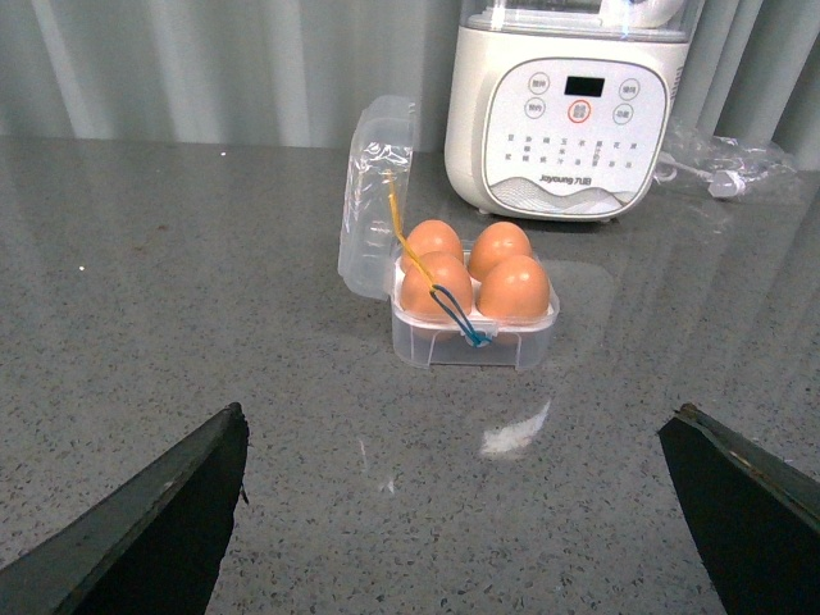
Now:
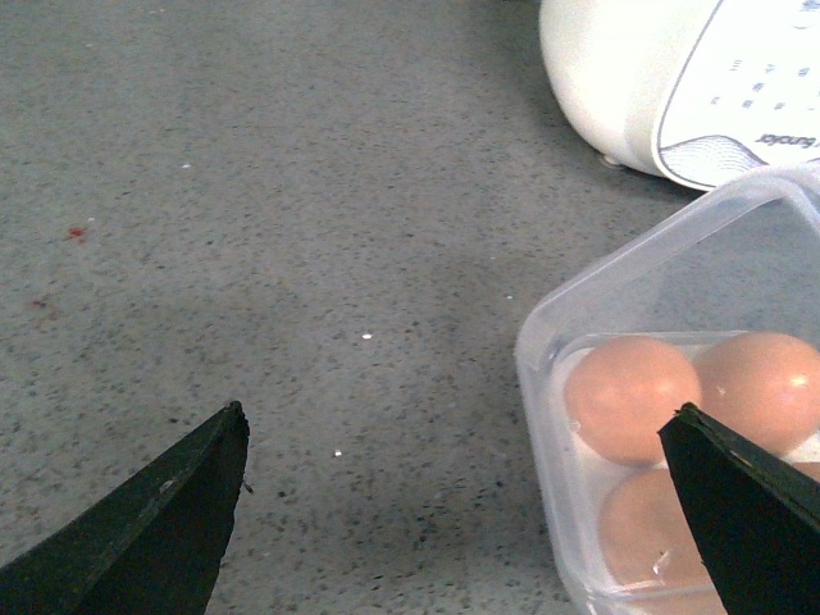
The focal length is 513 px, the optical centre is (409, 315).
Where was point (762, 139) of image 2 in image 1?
[543, 178]
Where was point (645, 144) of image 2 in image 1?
[481, 184]
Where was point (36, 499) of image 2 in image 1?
[126, 305]
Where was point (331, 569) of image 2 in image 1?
[268, 333]
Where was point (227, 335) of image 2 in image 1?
[236, 262]
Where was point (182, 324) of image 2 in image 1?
[213, 258]
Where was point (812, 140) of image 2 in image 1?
[571, 179]
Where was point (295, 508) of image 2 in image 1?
[255, 315]
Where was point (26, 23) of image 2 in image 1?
[152, 155]
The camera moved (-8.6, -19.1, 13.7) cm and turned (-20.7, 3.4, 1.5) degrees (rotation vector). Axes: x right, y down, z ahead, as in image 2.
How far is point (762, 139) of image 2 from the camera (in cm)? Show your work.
In image 1: (543, 178)
Lens distortion: small
Without the rotation = (543, 178) rotated by (20.7, -3.4, -1.5) degrees = (526, -53)
Disparity in x = 526 - 762 = -236 px
Pixels from centre = 526 - 409 = 117 px
Depth = (focal length * move right - pixels from centre * move ahead) / disparity = (513 * (-8.6) - 117 * 13.7) / (-236) = (-4411.8 - 1602.9) / (-236) = -6014.7 / (-236) = 25.5 cm
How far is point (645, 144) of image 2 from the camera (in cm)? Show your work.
In image 1: (481, 184)
Lens distortion: small
Without the rotation = (481, 184) rotated by (20.7, -3.4, -1.5) degrees = (453, -45)
Disparity in x = 453 - 645 = -192 px
Pixels from centre = 453 - 409 = 44 px
Depth = (focal length * move right - pixels from centre * move ahead) / disparity = (513 * (-8.6) - 44 * 13.7) / (-192) = (-4411.8 - 602.8) / (-192) = -5014.6 / (-192) = 26.1 cm
